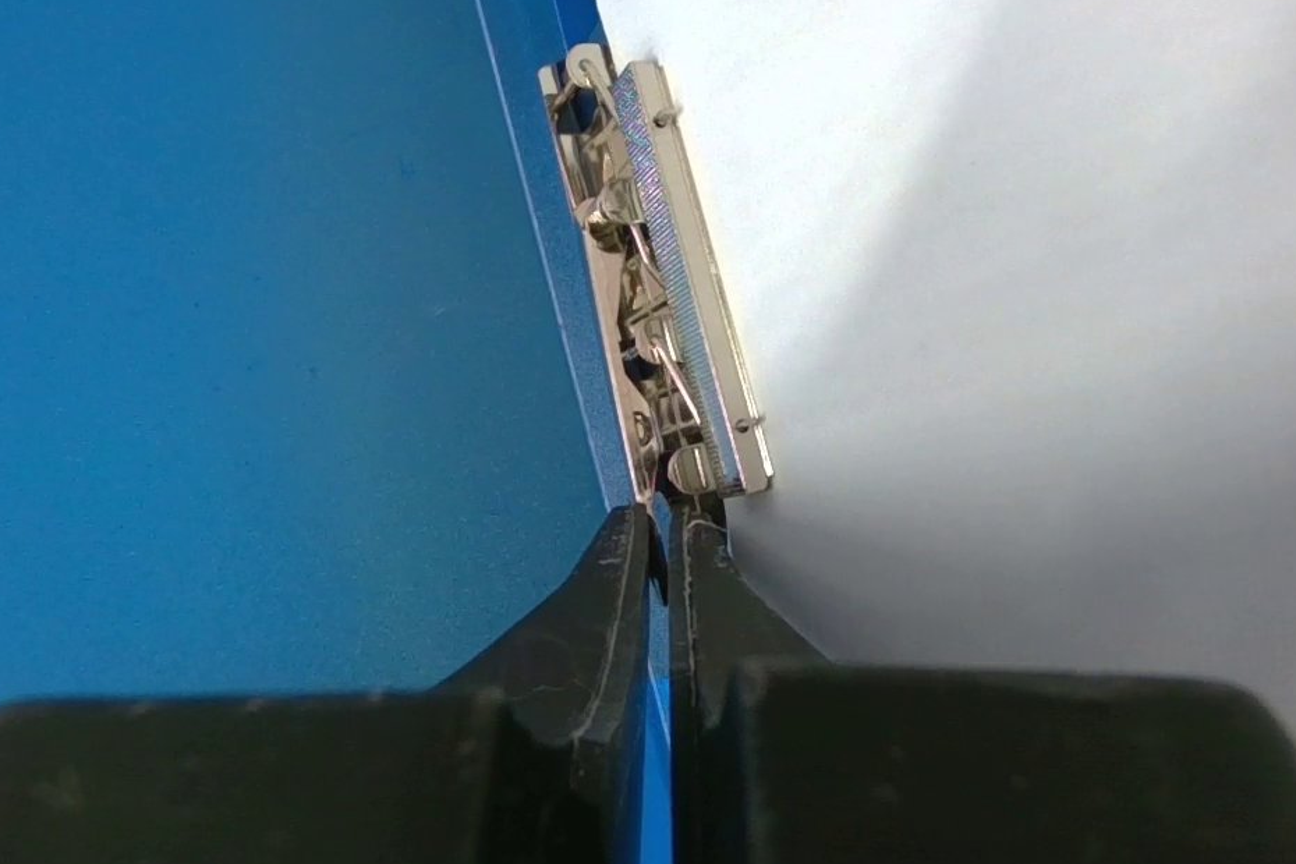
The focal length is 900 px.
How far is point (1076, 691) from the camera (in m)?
0.03
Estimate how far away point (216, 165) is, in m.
0.16
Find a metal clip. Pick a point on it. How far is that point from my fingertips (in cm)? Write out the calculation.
Where the fingertips would meet: at (653, 529), depth ≈ 14.9 cm
Metal clip: at (690, 418), depth ≈ 14.6 cm
Forward = object depth - fingertip depth = 14.6 - 14.9 = -0.3 cm
Right of the fingertips ≈ 0.6 cm
Down from the fingertips ≈ -1.8 cm
Straight-line distance = sqrt(forward^2 + right^2 + down^2) = sqrt((-0.3)^2 + 0.6^2 + (-1.8)^2) = 1.9 cm
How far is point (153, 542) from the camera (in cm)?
15.2
